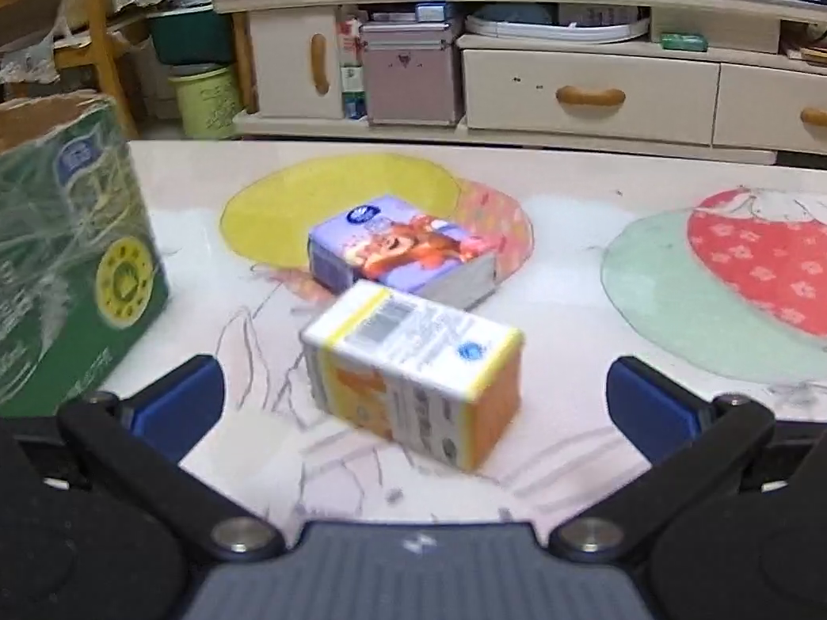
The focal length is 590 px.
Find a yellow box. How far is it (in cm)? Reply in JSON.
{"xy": [414, 368], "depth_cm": 17.0}
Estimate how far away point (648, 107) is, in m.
1.151
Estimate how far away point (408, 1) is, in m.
1.208
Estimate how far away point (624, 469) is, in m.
0.170
